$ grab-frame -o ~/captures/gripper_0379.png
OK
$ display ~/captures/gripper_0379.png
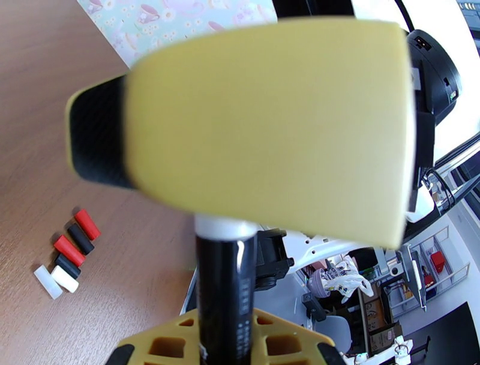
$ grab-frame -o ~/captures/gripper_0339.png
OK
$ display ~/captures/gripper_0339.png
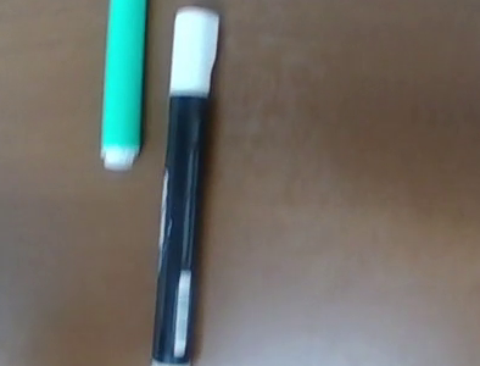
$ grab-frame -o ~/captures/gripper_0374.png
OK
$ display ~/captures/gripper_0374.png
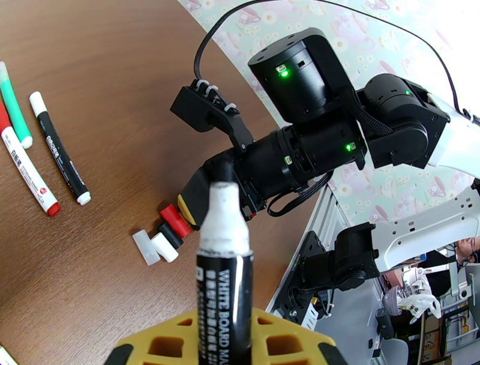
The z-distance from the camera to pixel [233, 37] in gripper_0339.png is 19.8 cm.
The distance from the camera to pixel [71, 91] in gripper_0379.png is 33.2 cm.
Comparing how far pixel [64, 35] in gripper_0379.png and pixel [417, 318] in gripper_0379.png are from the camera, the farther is pixel [417, 318] in gripper_0379.png.
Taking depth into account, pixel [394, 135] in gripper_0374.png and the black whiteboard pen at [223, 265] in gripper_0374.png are 18.0 cm apart.
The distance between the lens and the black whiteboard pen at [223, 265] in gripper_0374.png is 5.6 cm.
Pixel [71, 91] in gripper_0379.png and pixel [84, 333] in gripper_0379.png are 35.8 cm apart.
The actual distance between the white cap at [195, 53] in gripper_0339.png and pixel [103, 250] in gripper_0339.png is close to 9.3 cm.
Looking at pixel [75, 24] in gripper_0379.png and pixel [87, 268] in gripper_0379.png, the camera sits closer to pixel [87, 268] in gripper_0379.png.
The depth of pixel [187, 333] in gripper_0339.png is 19.3 cm.
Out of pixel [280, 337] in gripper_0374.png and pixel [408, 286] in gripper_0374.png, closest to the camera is pixel [280, 337] in gripper_0374.png.
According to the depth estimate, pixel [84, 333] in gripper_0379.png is 20.6 cm from the camera.
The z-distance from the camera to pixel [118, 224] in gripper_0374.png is 24.2 cm.
